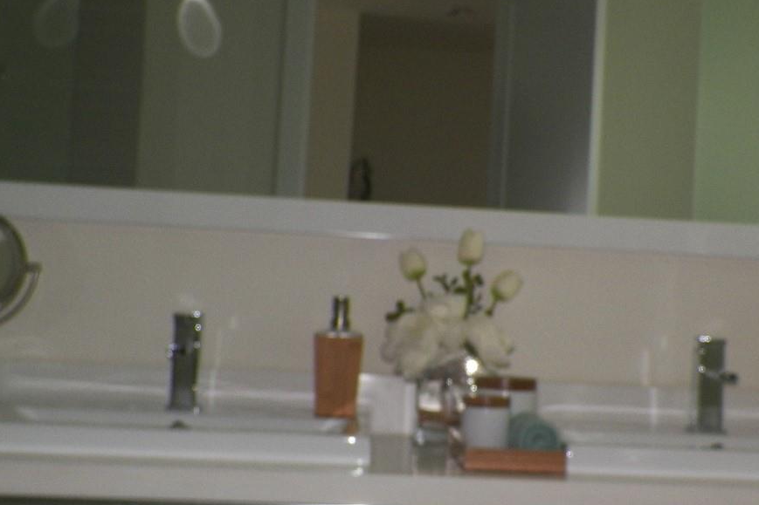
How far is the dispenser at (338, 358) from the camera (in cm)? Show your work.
Endpoints: (338, 296), (338, 420)
Actual span ≈ 19.9 cm
Span in pixels = 420 − 296 = 124 px
Focal length ≈ 1010 px
Distance = focal length × actual span / span in pixels = 1010 × 19.9 / 124 = 162.1 cm
